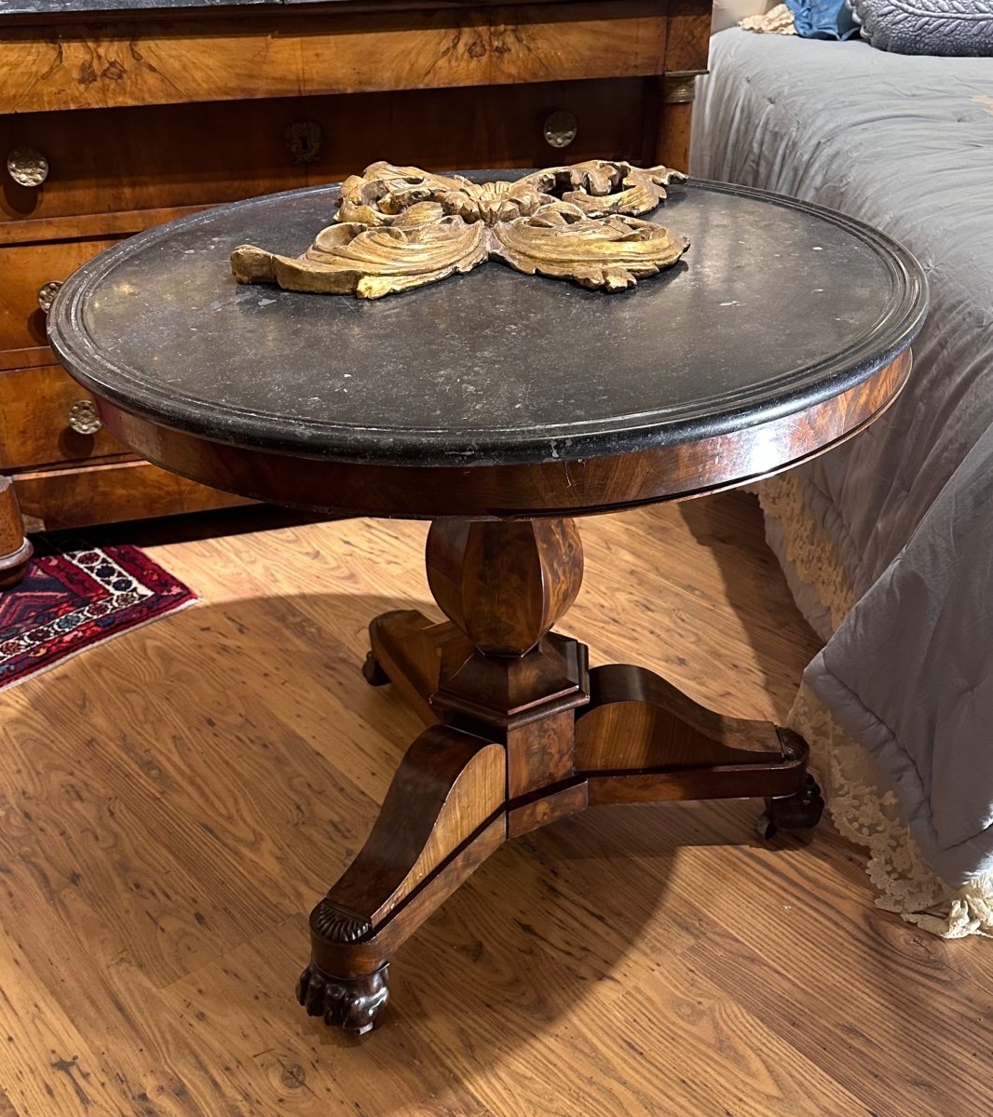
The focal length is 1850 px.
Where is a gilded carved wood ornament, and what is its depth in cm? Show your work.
Position in the image: (480, 230)
Edges: (232, 253), (685, 180)
Size in pixels = sqrt((685 - 232)^2 + (253 - 180)^2) = 459 px
Physical size ≈ 47.9 cm
Distance from the camera = focal length * physical size / size in pixels = 1850 * 47.9 / 459 = 193.1 cm
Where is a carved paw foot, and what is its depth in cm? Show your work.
Position in the image: (345, 998)
Edges: (296, 992), (385, 1002)
Size in pixels = sqrt((385 - 296)^2 + (1002 - 992)^2) = 90 px
Physical size ≈ 9.2 cm
Distance from the camera = focal length * physical size / size in pixels = 1850 * 9.2 / 90 = 189.1 cm
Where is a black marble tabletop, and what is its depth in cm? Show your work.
Position in the image: (492, 340)
Edges: (62, 353), (921, 319)
Size in pixels = sqrt((921 - 62)^2 + (353 - 319)^2) = 860 px
Physical size ≈ 80.2 cm
Distance from the camera = focal length * physical size / size in pixels = 1850 * 80.2 / 860 = 172.5 cm
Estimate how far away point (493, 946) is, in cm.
205.3
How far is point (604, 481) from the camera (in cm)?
157.9
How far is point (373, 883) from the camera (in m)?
1.936
